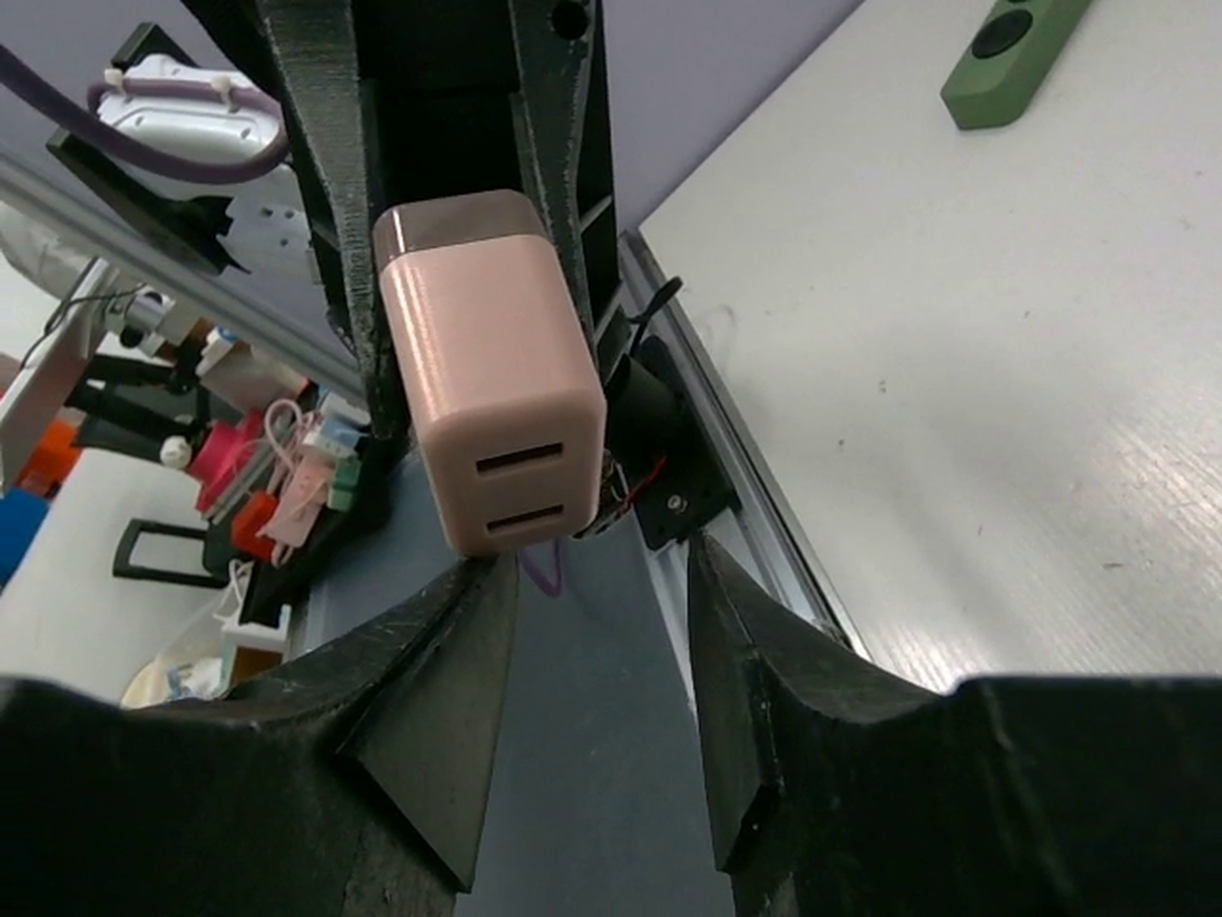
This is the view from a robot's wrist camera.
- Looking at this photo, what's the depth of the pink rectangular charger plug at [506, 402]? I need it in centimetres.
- about 9.5cm
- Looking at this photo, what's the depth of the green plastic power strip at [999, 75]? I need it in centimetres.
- about 45.2cm
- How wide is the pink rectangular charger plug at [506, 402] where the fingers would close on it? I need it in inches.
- about 1.0in
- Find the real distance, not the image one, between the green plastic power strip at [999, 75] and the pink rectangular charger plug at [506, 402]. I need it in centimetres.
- about 48.6cm
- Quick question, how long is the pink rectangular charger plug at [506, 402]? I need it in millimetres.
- about 55mm
